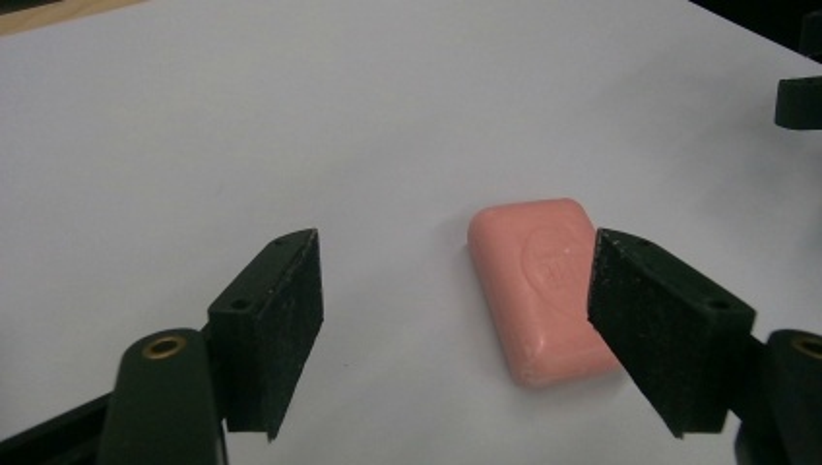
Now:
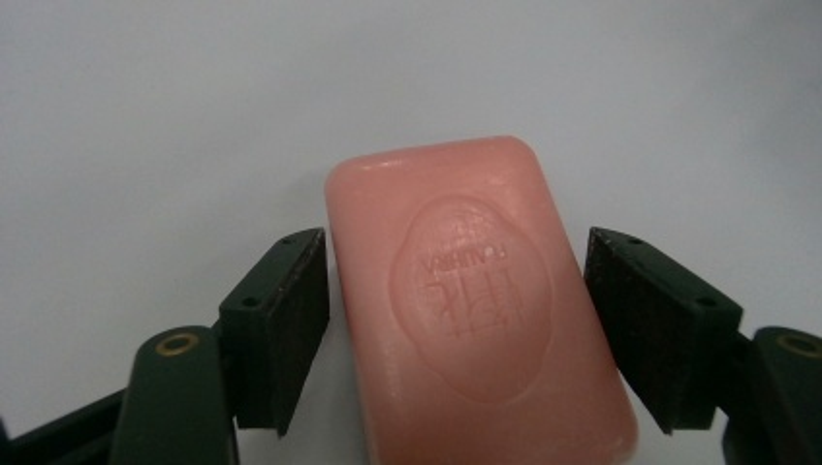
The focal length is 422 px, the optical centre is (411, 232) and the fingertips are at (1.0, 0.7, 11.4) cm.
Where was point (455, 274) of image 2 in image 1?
[552, 260]
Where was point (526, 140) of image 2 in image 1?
[576, 200]
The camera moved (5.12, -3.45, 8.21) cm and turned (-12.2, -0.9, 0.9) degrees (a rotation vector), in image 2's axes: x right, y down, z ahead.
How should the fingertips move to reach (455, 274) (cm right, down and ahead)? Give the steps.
In image 1: (552, 260)
Lens distortion: small
Corrected for the turn = (552, 260) rotated by (12.2, 0.9, -0.9) degrees = (560, 167)
Disparity in y = 167 - 274 = -107 px
Pixels from centre = 167 - 232 = -65 px
Depth = (focal length * move down - pixels from centre * move ahead) / disparity = (422 * (-3.45) - (-65) * 8.21) / (-107) = (-1455.9 - (-533.65)) / (-107) = -922.25 / (-107) = 8.6 cm
Right of the camera = (x - centre x) * depth / focal length = (455 - 411) * 8.6 / 422 = 0.9 cm
Down from the camera = (y - centre y) * depth / focal length = (274 - 232) * 8.6 / 422 = 0.9 cm
Offset = (right, down, depth) - fingertips = (0.9, 0.9, 8.6) - (1.0, 0.7, 11.4) = (-0.1, 0.2, -2.8) cm
If I closed now, would that point be between the fingertips? maybe
